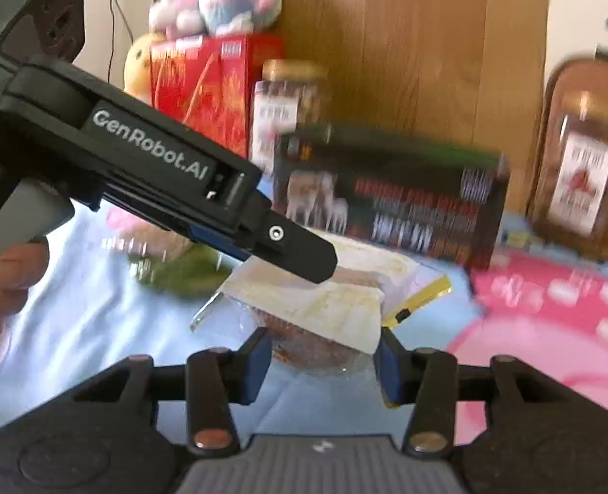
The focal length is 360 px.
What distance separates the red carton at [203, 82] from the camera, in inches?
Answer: 18.9 in
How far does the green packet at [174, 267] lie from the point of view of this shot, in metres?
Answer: 0.243 m
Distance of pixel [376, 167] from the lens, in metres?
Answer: 0.278 m
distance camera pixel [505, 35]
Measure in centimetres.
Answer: 37.3 cm
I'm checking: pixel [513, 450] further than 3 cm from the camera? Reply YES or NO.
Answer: YES
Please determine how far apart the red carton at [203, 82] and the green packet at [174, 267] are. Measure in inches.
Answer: 13.9 in
